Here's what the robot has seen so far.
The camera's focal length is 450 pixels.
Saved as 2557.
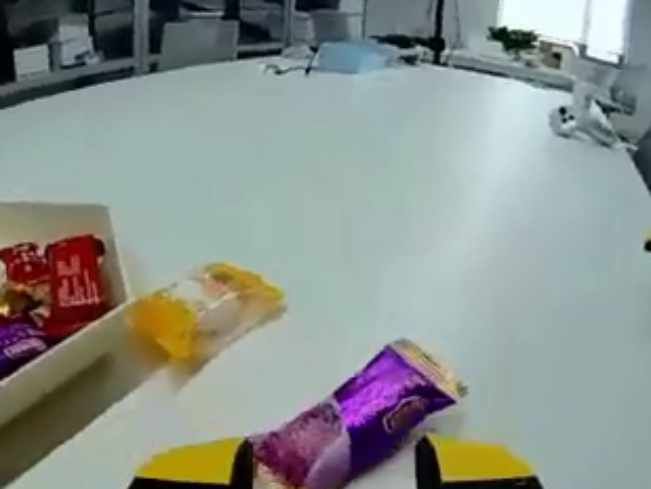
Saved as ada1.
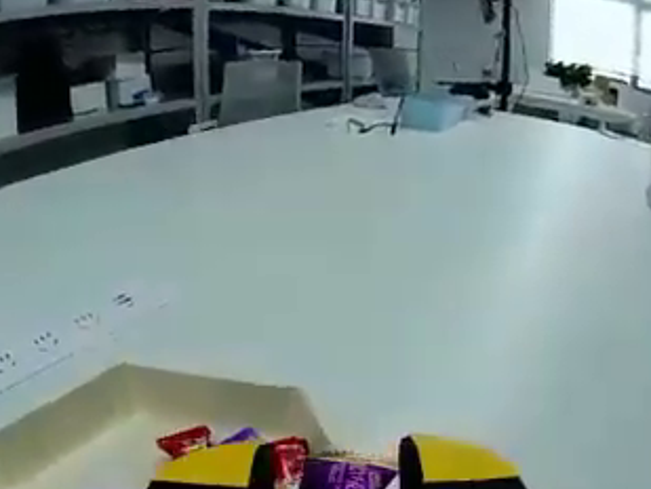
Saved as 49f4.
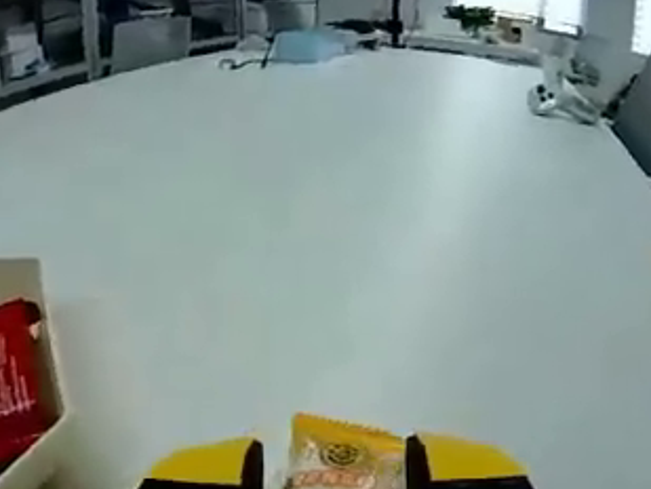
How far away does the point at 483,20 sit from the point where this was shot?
I'd say 313.2 centimeters.
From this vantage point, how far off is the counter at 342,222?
Roughly 30.0 centimeters from the viewpoint.
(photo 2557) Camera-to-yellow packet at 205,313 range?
About 19.5 centimeters.
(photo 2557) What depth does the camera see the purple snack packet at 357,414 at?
That's 14.8 centimeters.
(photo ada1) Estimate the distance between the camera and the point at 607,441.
I'd estimate 21.8 centimeters.
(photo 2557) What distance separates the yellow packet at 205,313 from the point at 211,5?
Best guess: 351.2 centimeters.
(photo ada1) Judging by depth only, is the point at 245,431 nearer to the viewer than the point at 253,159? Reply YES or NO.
YES
